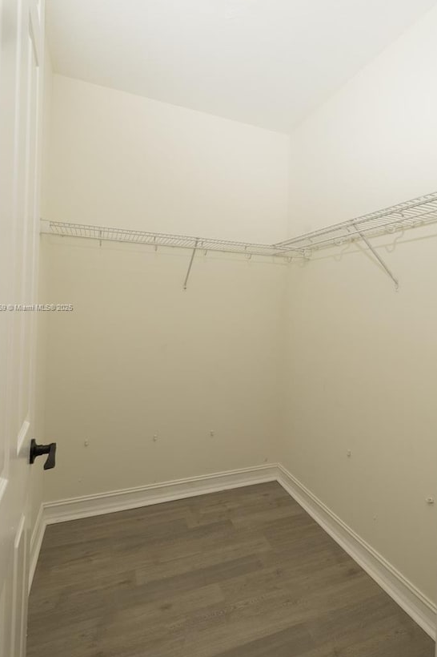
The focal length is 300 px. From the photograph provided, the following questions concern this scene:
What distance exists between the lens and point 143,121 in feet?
6.90

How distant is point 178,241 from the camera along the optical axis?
2213mm

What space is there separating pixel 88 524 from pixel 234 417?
1.20 m

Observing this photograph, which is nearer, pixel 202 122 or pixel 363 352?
pixel 363 352

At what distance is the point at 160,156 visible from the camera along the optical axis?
7.06ft

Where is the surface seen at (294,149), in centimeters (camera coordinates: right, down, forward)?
(65, -151, 243)

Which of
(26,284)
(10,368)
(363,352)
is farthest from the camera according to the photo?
(363,352)

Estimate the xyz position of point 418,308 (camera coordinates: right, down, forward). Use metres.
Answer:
(1.00, -0.10, 1.48)

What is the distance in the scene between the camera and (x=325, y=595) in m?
1.62

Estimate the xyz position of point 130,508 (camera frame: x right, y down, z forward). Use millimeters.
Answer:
(-619, 1251, 2242)

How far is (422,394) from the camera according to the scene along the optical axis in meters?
1.49

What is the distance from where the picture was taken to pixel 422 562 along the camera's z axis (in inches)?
58.8

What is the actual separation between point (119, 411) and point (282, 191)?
2.19 metres

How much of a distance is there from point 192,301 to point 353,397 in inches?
50.6

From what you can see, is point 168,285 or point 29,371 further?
point 168,285

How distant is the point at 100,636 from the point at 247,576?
73cm

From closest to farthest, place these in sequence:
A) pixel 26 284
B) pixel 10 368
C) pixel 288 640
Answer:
pixel 10 368, pixel 26 284, pixel 288 640

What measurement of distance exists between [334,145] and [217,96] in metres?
0.91

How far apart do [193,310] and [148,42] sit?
1.66 meters

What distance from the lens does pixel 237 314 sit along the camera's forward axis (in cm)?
245

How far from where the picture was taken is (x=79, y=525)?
2080 millimetres

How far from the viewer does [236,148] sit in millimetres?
2363
